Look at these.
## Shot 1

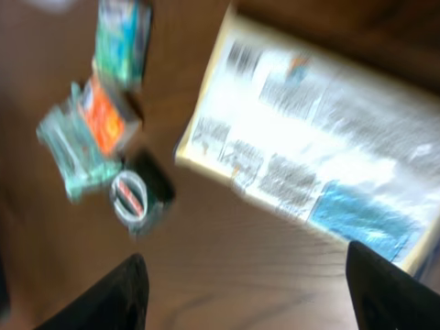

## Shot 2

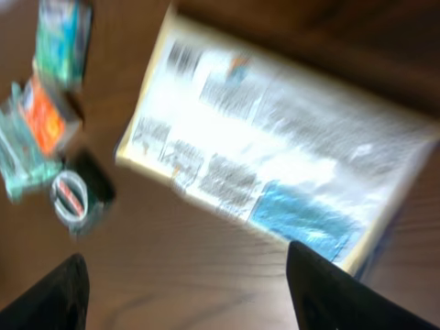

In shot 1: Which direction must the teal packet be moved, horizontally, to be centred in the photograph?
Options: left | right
right

